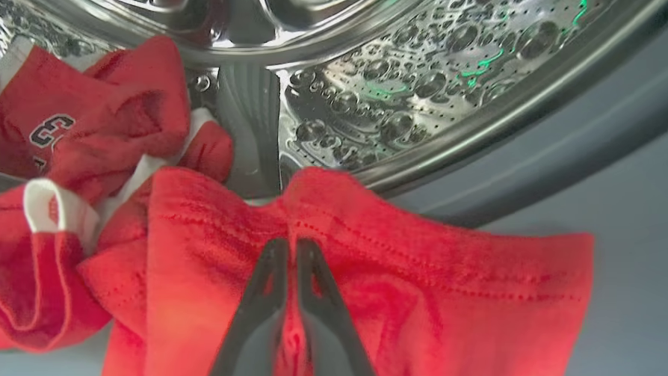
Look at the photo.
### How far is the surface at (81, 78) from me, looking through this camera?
About 232 millimeters from the camera.

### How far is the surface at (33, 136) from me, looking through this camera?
About 208 millimeters from the camera.

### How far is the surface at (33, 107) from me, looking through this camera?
About 215 millimeters from the camera.

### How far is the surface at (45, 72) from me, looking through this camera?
About 225 millimeters from the camera.

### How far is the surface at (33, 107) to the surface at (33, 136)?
approx 22 millimeters

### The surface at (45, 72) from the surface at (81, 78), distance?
That's roughly 22 millimeters.

